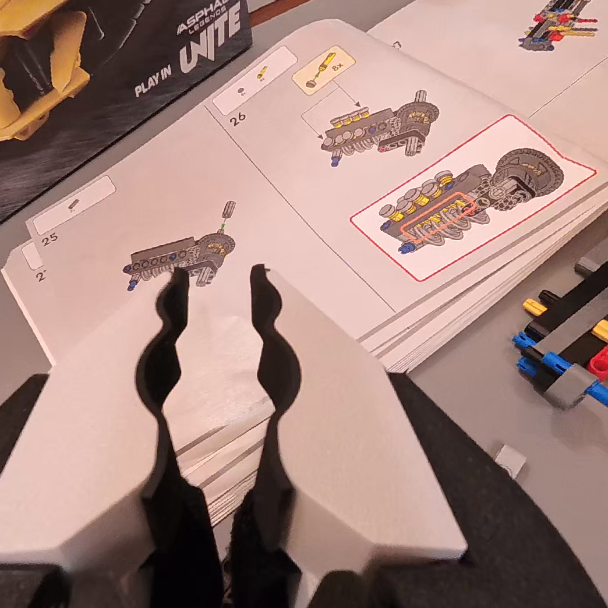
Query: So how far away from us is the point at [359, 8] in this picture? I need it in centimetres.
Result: 36.4 centimetres.
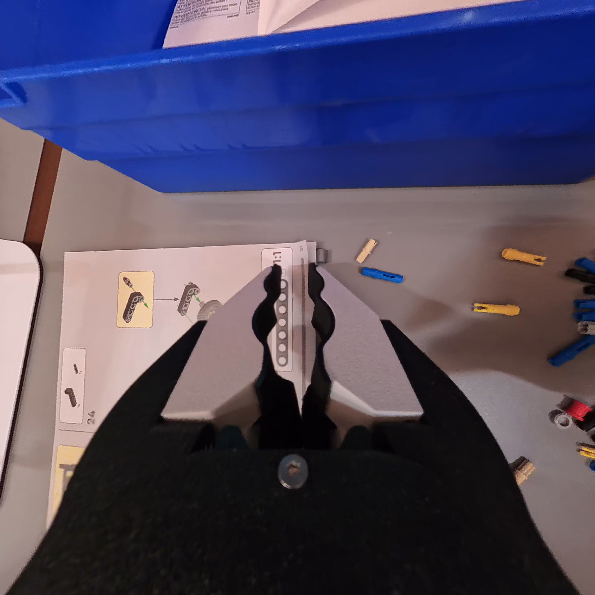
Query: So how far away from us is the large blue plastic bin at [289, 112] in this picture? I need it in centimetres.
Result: 9.1 centimetres.
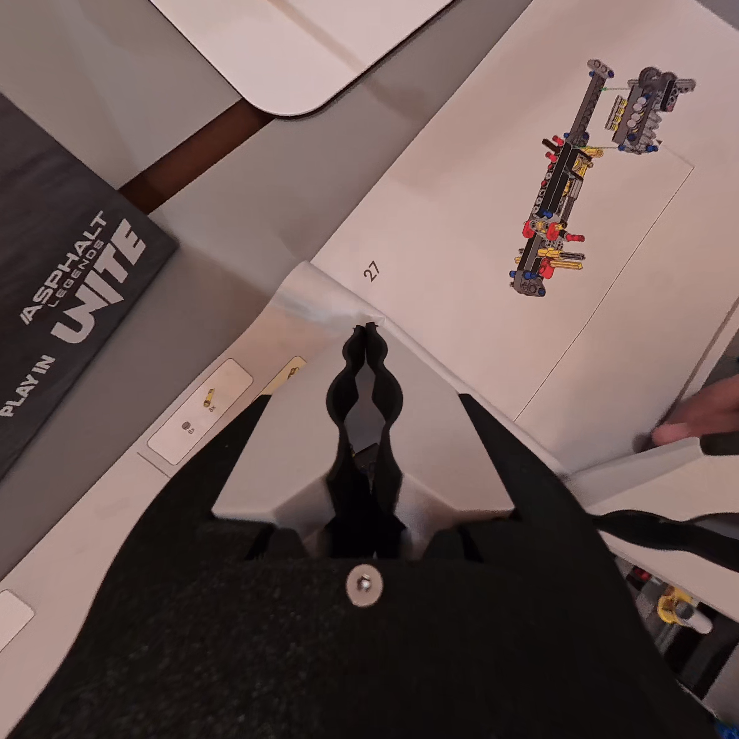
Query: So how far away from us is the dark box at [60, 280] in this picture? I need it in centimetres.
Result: 11.6 centimetres.
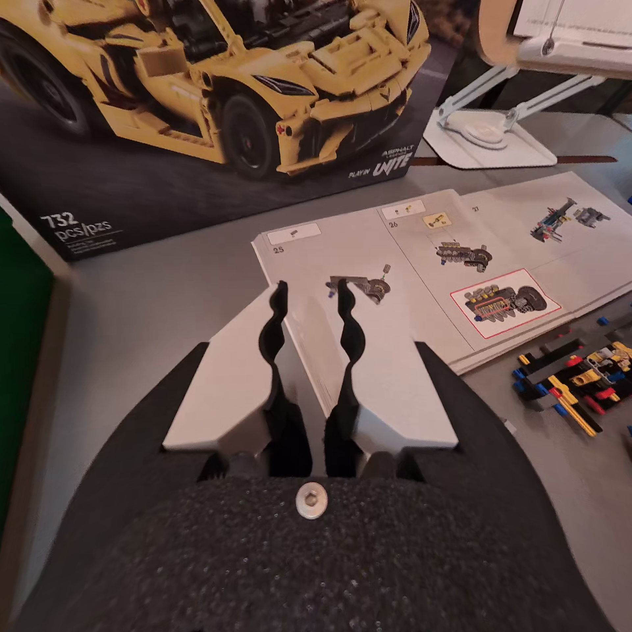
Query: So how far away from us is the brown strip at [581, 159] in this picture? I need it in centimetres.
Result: 45.8 centimetres.
